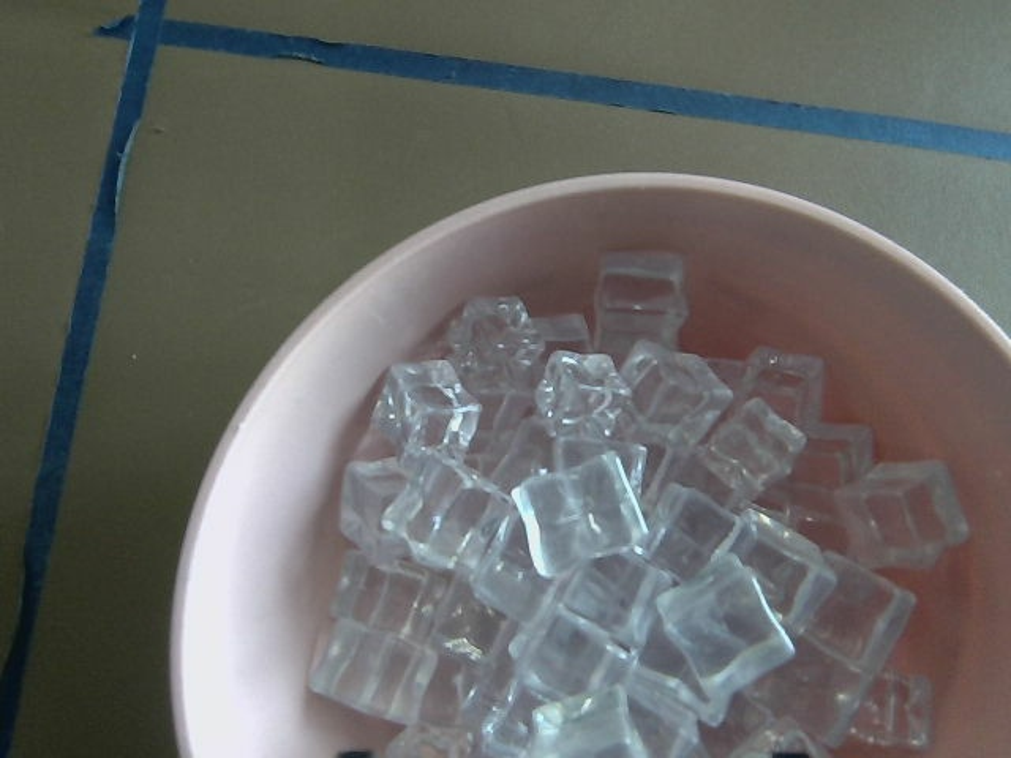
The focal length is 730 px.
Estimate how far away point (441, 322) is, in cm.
20.1
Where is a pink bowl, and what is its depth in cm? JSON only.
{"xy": [787, 275], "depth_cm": 18.3}
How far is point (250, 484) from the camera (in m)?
0.167
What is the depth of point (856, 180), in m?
0.261
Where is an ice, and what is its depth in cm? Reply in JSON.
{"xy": [904, 517], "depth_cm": 19.3}
